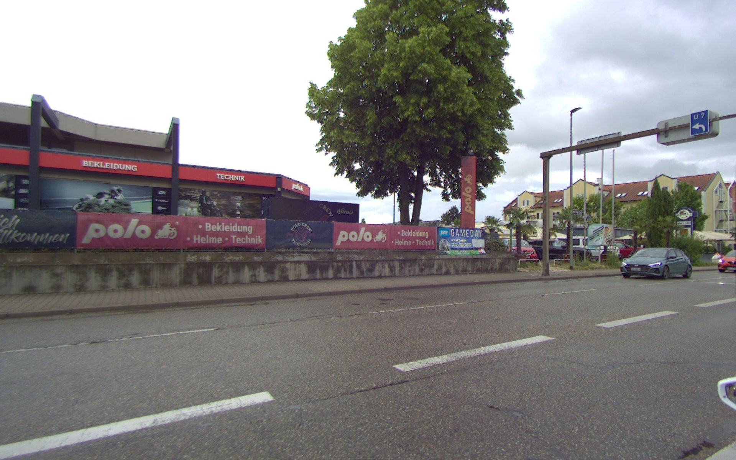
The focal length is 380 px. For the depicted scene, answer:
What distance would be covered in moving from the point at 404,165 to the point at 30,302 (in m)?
18.3

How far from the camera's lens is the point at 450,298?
32.0 feet

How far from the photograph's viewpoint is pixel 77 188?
23210mm

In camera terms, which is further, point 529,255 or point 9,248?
point 529,255

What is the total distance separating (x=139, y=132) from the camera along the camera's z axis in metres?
31.2

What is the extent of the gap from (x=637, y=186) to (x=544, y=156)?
2715 inches

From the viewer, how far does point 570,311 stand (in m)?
7.81

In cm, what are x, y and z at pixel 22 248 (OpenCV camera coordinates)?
(-866, 38, 938)

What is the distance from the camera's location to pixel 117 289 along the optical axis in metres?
10.1

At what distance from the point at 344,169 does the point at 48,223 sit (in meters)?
15.0

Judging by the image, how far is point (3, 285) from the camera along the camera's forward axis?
29.6 feet

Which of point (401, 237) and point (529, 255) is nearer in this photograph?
point (401, 237)

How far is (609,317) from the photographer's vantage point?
7038 mm

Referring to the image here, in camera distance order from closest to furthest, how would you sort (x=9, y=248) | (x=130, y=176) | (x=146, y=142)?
1. (x=9, y=248)
2. (x=130, y=176)
3. (x=146, y=142)

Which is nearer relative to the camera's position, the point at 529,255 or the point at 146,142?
the point at 529,255

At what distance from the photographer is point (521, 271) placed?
59.3ft

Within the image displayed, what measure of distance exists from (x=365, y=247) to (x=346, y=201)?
1032 cm

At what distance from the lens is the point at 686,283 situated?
13.7 metres

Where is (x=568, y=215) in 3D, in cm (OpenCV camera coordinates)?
(1114, -95, 2129)

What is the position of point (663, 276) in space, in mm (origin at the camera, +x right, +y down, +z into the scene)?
(13178, 1882, 17013)

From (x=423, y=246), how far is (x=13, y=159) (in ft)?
76.6

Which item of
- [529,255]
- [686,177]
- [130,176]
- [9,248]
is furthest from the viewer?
[686,177]

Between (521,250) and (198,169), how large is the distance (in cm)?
2175
